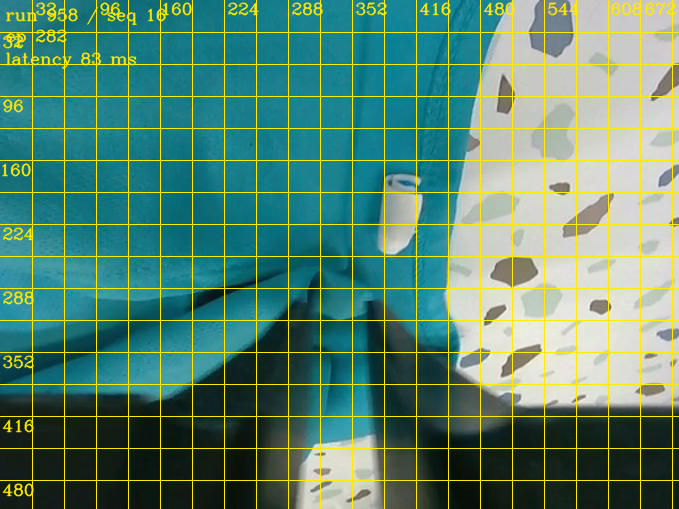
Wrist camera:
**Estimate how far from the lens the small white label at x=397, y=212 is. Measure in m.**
0.167

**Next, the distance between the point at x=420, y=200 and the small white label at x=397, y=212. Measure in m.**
0.008

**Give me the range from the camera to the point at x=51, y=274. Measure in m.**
0.152

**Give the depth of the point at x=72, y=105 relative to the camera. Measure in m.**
0.128

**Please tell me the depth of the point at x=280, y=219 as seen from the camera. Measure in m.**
0.167

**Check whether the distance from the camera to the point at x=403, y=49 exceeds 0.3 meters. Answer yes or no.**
no

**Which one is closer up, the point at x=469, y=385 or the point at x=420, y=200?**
point at x=469, y=385

